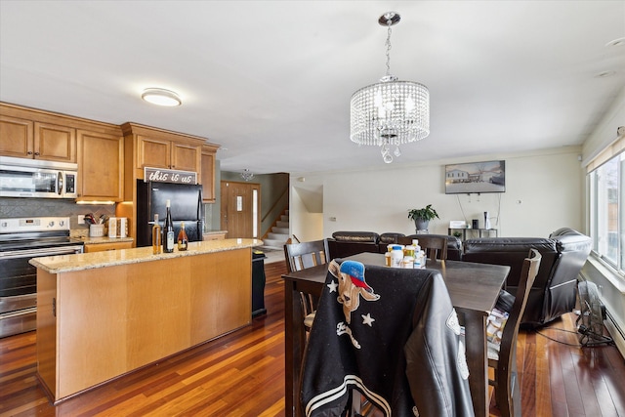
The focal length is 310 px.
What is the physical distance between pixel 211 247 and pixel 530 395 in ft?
8.62

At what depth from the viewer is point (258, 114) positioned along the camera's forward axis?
3432 mm

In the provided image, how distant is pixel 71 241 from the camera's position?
3316 mm

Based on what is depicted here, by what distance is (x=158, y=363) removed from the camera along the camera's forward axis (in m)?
2.36

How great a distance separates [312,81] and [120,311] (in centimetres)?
227

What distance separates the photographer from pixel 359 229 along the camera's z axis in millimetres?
7746

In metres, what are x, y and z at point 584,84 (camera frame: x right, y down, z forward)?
(2.32, -1.06, 2.61)

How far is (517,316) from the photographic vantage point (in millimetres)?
1457

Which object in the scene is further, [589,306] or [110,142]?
[110,142]

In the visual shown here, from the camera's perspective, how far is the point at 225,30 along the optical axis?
182 cm

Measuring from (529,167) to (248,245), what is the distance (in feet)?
17.8

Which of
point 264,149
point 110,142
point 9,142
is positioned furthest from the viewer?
point 264,149

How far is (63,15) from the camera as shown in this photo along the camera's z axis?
5.50 feet

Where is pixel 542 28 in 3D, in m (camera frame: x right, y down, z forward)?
(1.35, -1.06, 1.80)

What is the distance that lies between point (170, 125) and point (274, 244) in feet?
19.5

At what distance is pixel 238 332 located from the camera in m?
2.95

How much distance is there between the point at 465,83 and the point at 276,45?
1635mm

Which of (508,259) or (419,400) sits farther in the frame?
(508,259)

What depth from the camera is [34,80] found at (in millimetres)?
2484

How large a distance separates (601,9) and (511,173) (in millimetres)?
4736

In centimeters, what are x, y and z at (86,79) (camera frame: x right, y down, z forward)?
(-183, -104, 247)

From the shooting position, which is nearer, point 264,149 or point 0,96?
point 0,96

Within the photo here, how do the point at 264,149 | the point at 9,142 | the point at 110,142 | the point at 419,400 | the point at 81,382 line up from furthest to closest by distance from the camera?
the point at 264,149 → the point at 110,142 → the point at 9,142 → the point at 81,382 → the point at 419,400
